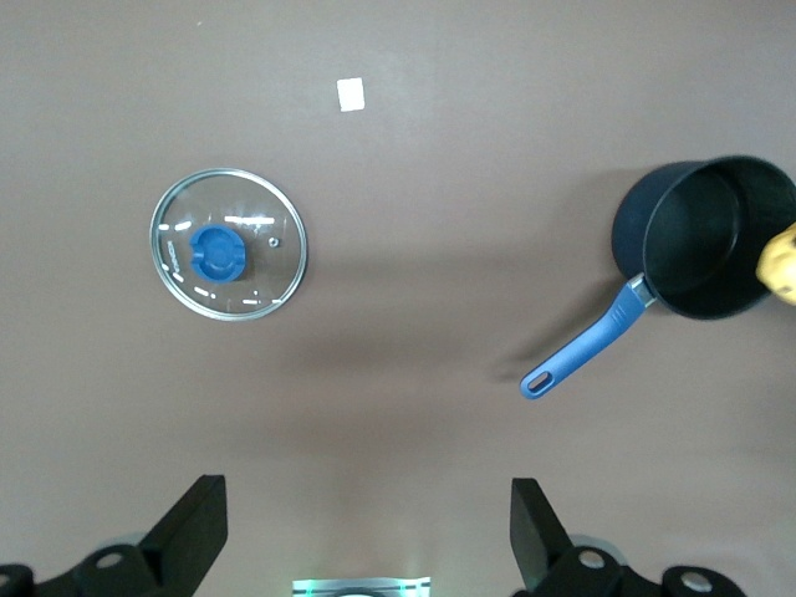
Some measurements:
The pot has a depth from the camera of 22.3 inches.
The real width of the lid is roughly 6.7 inches.
Relative to the camera, the lid sits at a depth of 19.3 inches.
The distance from the lid seen at [228, 245] to the pot seen at [713, 235] is 21.7 inches.
